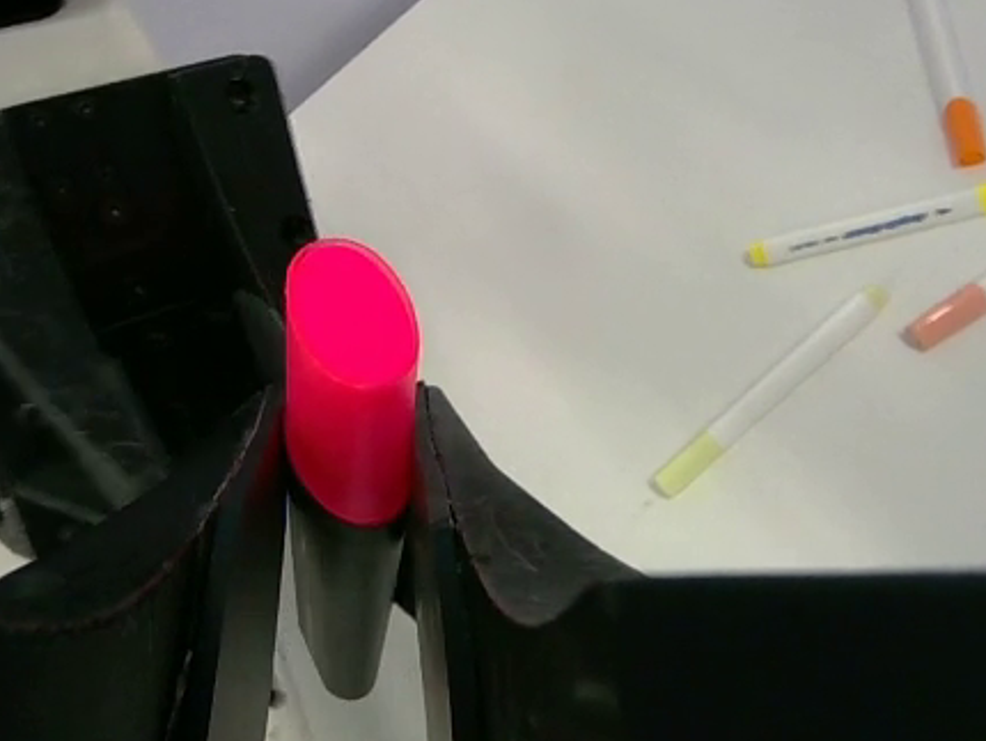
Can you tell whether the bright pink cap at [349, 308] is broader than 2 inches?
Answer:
nope
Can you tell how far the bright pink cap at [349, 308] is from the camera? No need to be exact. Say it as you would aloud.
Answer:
five inches
